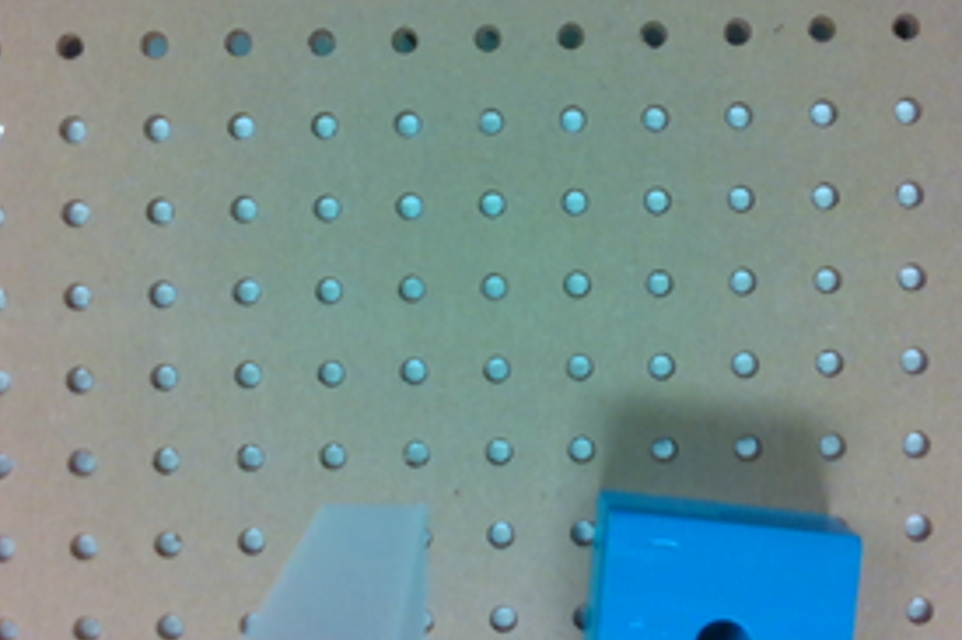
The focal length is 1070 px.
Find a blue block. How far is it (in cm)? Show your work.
Pixel: (708, 589)
Edge pixels: (591, 583), (856, 609)
Apparent span = √((856 - 591)² + (609 - 583)²) = 266 px
Real span ≈ 7.1 cm
Distance from the camera = focal length × real span / apparent span = 1070 × 7.1 / 266 = 28.6 cm
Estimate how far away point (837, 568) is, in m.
0.29
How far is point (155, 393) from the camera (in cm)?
32.1
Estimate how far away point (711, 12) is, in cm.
32.0
